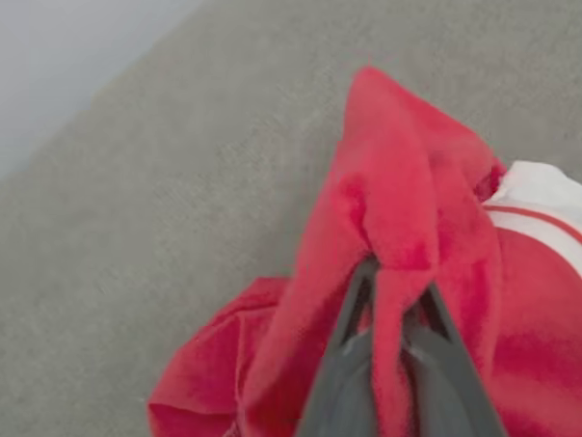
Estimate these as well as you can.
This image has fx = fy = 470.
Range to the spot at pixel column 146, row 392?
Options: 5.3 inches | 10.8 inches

10.8 inches

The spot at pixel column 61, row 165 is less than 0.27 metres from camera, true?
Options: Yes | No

No

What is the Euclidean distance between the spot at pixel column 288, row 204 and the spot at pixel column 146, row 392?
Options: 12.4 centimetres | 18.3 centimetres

12.4 centimetres

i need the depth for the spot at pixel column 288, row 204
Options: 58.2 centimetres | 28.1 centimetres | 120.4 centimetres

28.1 centimetres

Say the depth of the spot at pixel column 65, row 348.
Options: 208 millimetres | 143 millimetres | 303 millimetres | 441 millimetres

303 millimetres

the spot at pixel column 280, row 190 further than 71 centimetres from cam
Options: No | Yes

No

